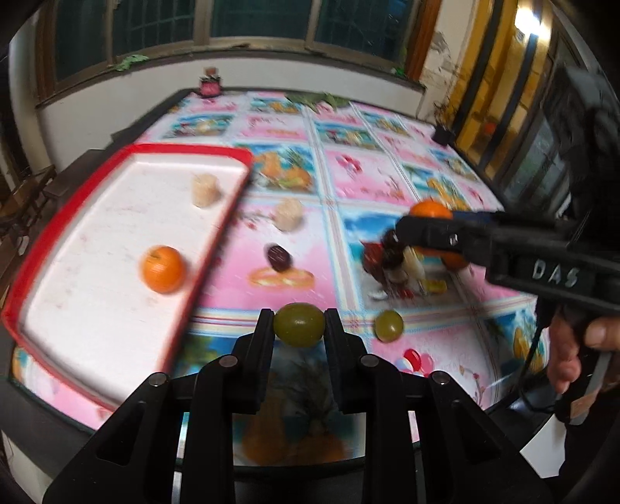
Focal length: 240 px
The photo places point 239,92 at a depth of 56.5 cm.
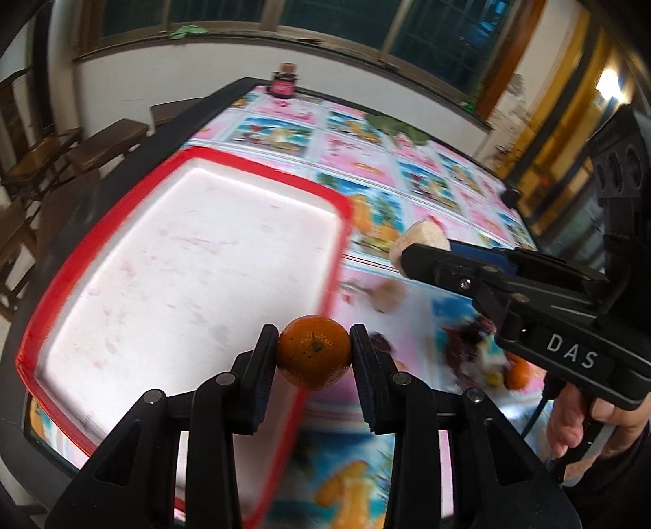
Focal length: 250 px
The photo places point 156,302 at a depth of 16.5 cm.
